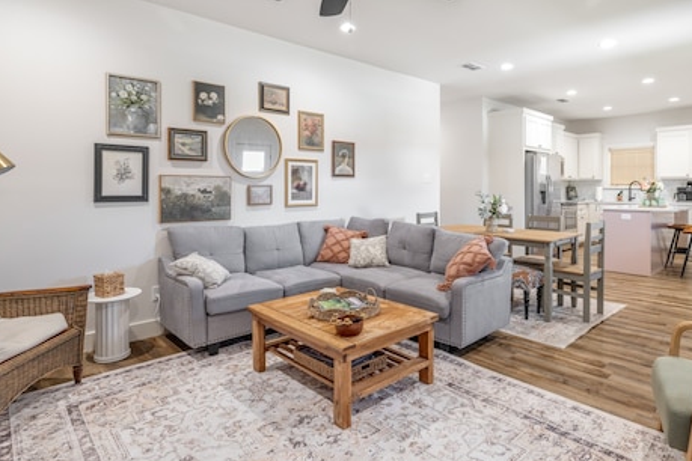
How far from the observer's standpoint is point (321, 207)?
495 centimetres

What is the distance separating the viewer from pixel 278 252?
430 centimetres

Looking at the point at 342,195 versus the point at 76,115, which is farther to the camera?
the point at 342,195

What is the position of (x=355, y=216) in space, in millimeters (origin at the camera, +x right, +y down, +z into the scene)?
(132, -191, 5250)

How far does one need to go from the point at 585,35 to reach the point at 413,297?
3149 mm

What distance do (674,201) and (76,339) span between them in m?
9.56

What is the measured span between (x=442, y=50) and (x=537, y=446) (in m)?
3.97

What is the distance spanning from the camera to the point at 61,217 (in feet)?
11.2

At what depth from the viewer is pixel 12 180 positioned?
3.21 metres

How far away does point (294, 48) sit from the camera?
14.9ft

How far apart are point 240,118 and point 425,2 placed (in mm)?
2051

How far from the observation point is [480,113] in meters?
6.84

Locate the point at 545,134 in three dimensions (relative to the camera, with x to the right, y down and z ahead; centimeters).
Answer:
(360, -173, 721)

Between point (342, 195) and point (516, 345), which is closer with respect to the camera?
point (516, 345)

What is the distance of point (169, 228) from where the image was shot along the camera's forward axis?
388cm

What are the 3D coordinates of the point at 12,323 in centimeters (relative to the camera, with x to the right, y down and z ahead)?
(-197, 54, 277)

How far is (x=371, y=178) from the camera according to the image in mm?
5412

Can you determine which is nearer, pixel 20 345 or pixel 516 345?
pixel 20 345

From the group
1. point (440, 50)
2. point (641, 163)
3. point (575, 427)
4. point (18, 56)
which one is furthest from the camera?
point (641, 163)

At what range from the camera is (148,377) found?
3.04m

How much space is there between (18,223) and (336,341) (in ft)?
8.33

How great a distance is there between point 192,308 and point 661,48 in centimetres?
525

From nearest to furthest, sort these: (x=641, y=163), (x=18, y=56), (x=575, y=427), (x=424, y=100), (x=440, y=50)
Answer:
(x=575, y=427) < (x=18, y=56) < (x=440, y=50) < (x=424, y=100) < (x=641, y=163)
